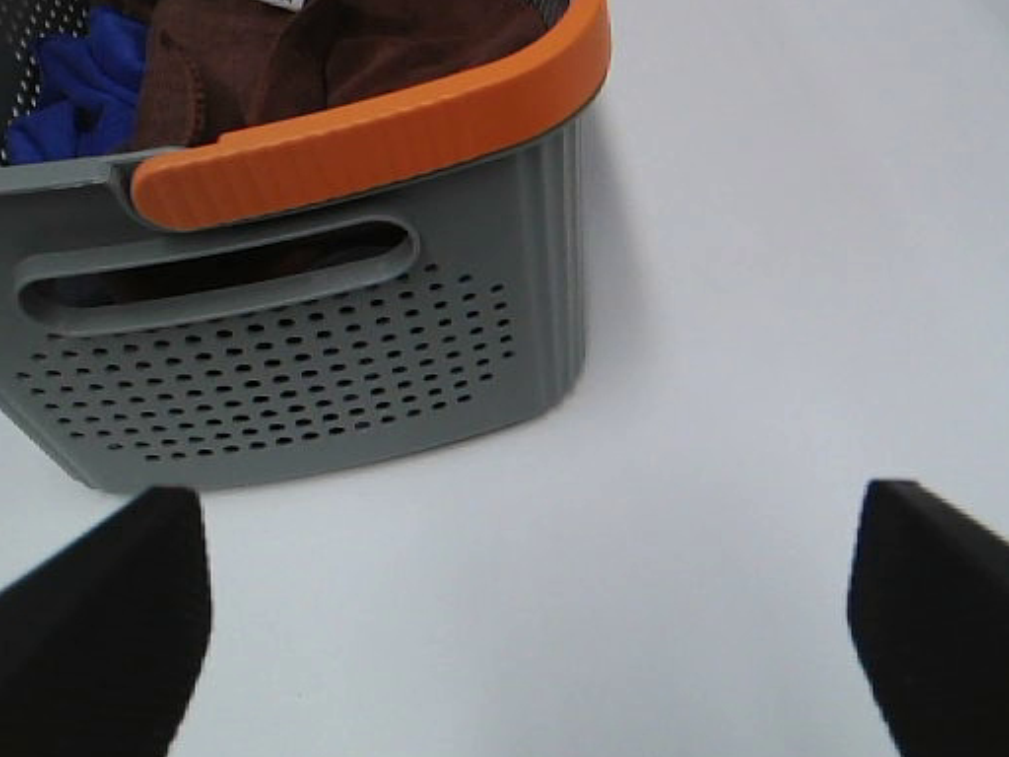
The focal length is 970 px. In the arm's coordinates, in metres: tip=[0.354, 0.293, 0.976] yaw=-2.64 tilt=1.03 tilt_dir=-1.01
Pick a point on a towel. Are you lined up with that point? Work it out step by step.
Towel: pixel (357, 30)
Spot straight below the gripper: below the picture
Error right in the picture ≈ -0.093 m
Error up in the picture ≈ 0.335 m
Picture right, in the arm's axes = (cos(yaw), sin(yaw)) = (cos(-2.64), sin(-2.64)) = (-0.877, -0.481)
Picture up, in the arm's axes = (-sin(yaw), cos(yaw)) = (0.481, -0.877)
Move = error right × picture right + error up × picture up = -0.093 × (-0.877, -0.481) + 0.335 × (0.481, -0.877) = (0.243, -0.249) m
New position = tip + move = (0.354, 0.293) + (0.243, -0.249) = (0.597, 0.044) m
Distance to move = √(0.243² + (-0.249)²) = 0.348 m
Lined up (within 0.02 m)? 0.348 ≥ 0.02, so no
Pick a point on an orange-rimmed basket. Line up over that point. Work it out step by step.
Orange-rimmed basket: pixel (395, 125)
Spot straight below the gripper: below the picture
Error right in the picture ≈ -0.040 m
Error up in the picture ≈ 0.149 m
Picture right, in the arm's axes = (cos(yaw), sin(yaw)) = (cos(-2.64), sin(-2.64)) = (-0.877, -0.481)
Picture up, in the arm's axes = (-sin(yaw), cos(yaw)) = (0.481, -0.877)
Move = error right × picture right + error up × picture up = -0.040 × (-0.877, -0.481) + 0.149 × (0.481, -0.877) = (0.107, -0.111) m
New position = tip + move = (0.354, 0.293) + (0.107, -0.111) = (0.461, 0.182) m
Distance to move = √(0.107² + (-0.111)²) = 0.154 m
Lined up before moving (within 0.02 m)? 0.154 ≥ 0.02, so no
